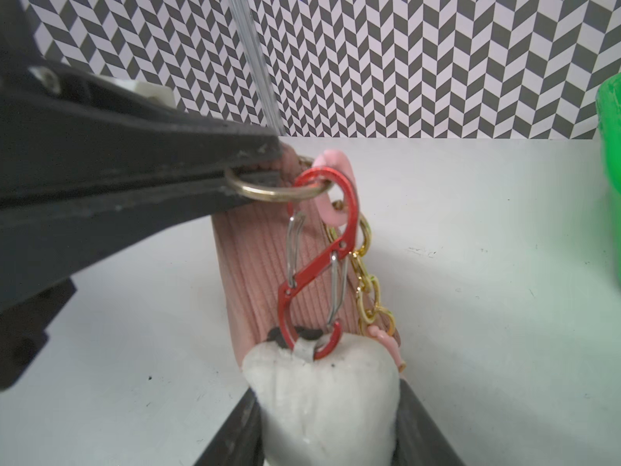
range to the small reddish clasp at <344, 245> from gripper tips - 52 mm
